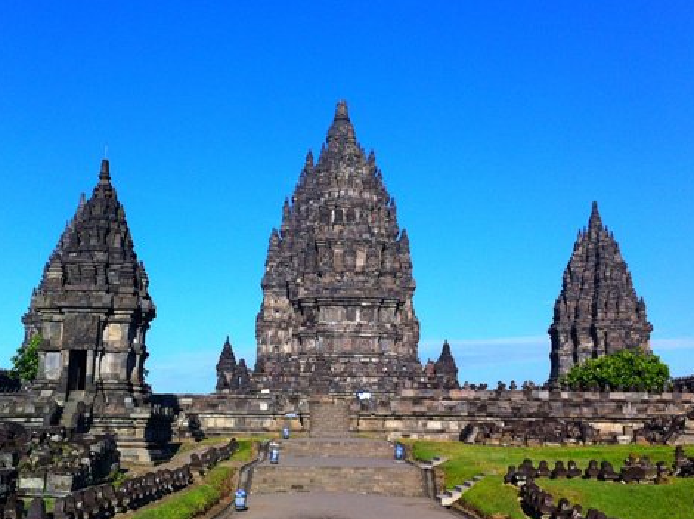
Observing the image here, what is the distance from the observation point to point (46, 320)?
126 feet

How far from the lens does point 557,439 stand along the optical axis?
1457 inches

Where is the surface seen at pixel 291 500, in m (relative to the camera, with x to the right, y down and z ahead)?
(-1.40, 6.09, 23.67)

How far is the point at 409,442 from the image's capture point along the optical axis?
3715 cm

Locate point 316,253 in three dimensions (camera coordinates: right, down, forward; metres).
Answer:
(-2.02, -0.39, 62.38)

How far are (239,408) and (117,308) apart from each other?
8.86 metres

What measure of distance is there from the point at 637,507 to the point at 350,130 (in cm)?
4990

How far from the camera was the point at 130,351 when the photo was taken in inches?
1477

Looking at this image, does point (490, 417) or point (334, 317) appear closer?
point (490, 417)

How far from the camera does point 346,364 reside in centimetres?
5760

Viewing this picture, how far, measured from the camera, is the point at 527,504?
20410 mm

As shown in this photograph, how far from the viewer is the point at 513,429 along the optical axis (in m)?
37.3

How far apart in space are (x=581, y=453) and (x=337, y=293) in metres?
28.5

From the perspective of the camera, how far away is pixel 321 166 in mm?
75690

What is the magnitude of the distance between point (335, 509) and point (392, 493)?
431 cm

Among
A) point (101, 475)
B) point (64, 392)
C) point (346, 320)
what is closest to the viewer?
point (101, 475)

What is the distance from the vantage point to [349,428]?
4287cm

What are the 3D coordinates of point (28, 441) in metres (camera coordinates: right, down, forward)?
(-8.66, 4.94, 25.28)

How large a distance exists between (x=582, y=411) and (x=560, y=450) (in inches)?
468

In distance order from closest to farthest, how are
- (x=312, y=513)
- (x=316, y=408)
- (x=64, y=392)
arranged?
(x=312, y=513) < (x=64, y=392) < (x=316, y=408)

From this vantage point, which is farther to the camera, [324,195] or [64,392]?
[324,195]

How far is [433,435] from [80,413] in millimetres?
16655

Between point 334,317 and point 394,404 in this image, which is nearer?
point 394,404
